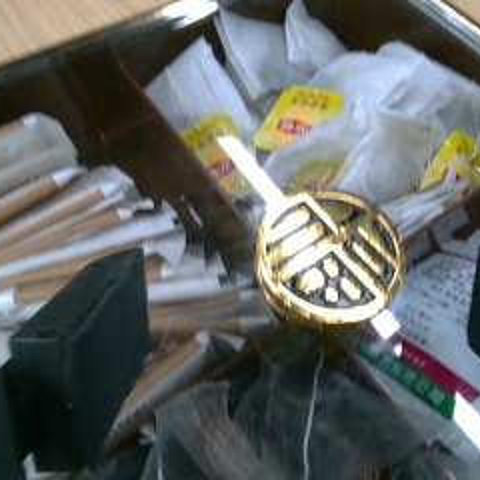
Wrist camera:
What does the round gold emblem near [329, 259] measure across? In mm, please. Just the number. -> 32
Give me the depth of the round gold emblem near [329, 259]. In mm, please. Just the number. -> 94
